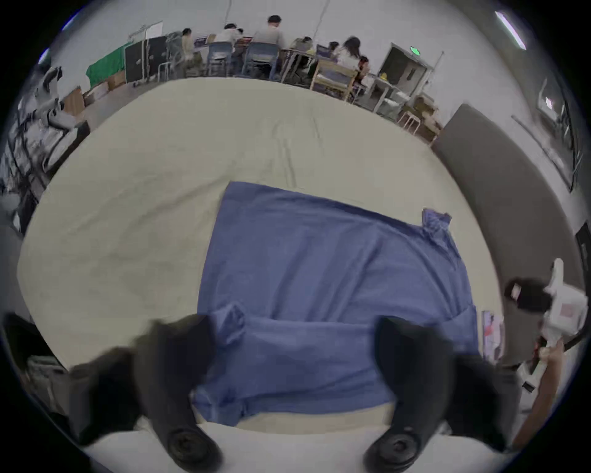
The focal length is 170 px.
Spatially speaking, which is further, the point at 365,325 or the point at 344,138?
the point at 344,138

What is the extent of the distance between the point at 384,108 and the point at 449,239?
4.556 m

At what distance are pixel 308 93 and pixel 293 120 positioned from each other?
50.9 centimetres

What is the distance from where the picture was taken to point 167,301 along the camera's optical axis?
19.3 centimetres

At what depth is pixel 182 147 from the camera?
1.123 ft

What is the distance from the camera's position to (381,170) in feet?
1.601

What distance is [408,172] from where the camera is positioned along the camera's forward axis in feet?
1.806

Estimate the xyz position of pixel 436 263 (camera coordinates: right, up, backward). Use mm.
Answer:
(359, -65, -348)

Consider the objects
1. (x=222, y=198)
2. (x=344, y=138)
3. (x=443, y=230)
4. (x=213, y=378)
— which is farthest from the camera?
(x=344, y=138)

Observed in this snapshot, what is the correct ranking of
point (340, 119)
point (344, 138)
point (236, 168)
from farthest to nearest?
point (340, 119)
point (344, 138)
point (236, 168)

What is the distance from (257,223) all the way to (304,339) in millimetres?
194

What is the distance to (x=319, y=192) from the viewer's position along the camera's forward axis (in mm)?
359

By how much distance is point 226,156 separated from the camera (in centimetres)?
35.3

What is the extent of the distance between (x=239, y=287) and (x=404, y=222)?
400mm

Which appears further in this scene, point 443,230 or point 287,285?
point 443,230

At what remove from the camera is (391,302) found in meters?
0.269

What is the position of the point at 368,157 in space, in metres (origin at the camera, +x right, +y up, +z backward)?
(0.242, 0.264, -0.508)

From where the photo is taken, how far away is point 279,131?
0.456 metres

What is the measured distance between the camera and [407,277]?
0.306 metres

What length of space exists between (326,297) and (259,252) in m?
0.122

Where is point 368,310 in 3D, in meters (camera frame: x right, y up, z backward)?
(0.120, -0.120, -0.254)

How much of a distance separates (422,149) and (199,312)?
1317 mm
